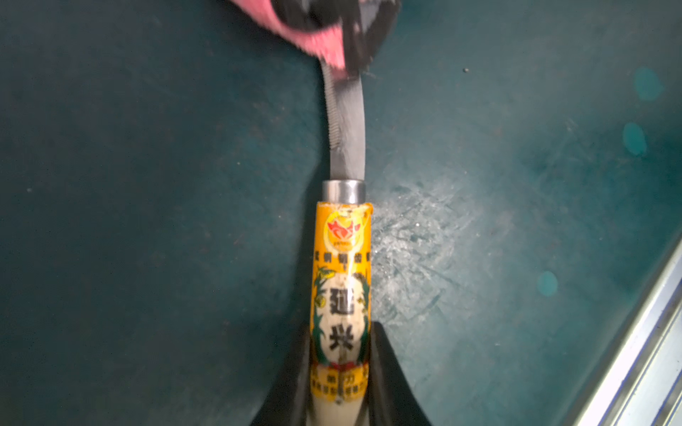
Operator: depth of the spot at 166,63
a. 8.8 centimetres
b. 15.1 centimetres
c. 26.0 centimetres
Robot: a
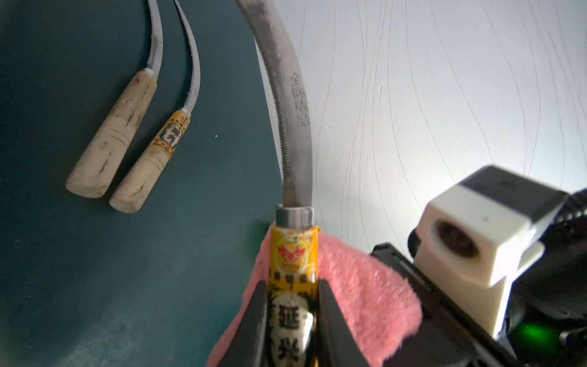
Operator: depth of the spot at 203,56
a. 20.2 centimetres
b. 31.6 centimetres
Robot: b
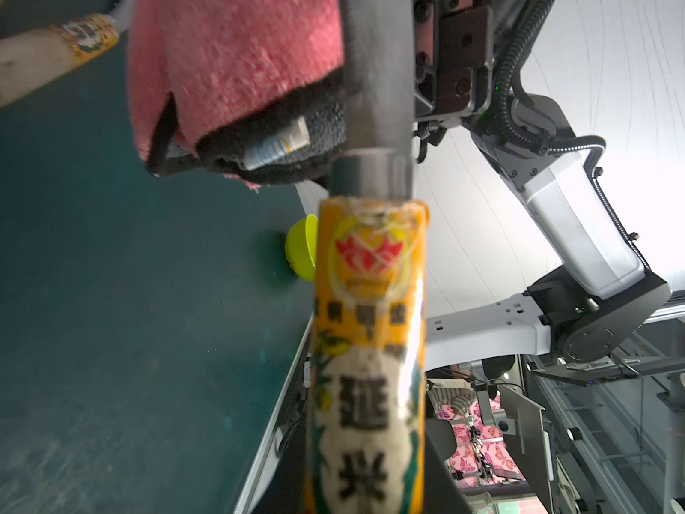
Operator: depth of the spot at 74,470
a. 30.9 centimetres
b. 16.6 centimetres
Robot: b
